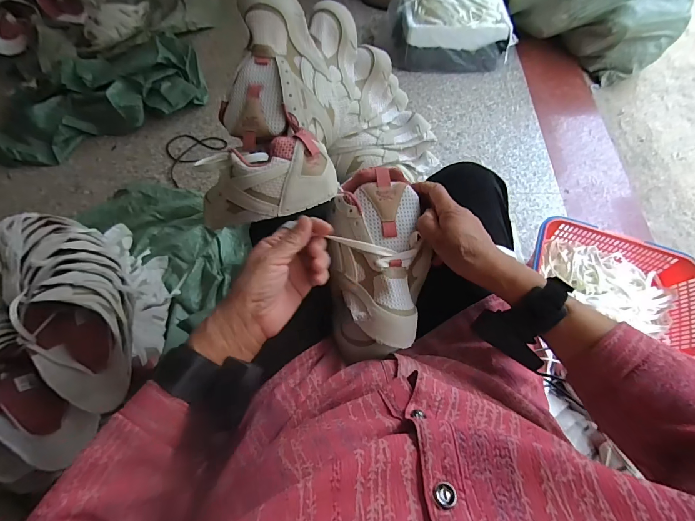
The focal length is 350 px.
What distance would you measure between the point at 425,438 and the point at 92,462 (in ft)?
0.784

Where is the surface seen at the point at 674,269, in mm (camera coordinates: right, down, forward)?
(728, 19, 751)

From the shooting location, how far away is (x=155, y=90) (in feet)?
3.774

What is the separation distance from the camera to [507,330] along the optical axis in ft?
1.160

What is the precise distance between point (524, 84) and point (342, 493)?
4.772ft

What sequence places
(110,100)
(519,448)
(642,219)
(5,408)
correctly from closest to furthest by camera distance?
(519,448), (5,408), (642,219), (110,100)

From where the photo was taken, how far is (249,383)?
0.962 ft

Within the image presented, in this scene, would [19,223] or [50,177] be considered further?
[50,177]

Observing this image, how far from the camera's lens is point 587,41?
4.065 ft

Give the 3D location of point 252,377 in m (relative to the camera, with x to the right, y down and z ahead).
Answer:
(-0.075, 0.093, 0.294)

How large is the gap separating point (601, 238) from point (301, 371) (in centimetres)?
76.2

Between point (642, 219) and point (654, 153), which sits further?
point (654, 153)

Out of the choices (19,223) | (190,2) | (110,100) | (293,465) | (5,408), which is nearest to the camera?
(293,465)

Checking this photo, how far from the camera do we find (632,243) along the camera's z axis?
76.4 centimetres

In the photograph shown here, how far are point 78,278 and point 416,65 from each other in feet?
3.998

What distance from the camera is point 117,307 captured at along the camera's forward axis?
2.094ft

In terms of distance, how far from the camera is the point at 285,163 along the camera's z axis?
379 mm

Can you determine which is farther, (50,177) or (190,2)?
(190,2)

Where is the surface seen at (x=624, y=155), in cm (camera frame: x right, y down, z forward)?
(92.6, -35.0, 111.0)

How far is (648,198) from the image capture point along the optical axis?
1033mm

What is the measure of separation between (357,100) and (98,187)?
0.945 metres

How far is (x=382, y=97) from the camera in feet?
1.770

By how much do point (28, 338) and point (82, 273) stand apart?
12.9 cm
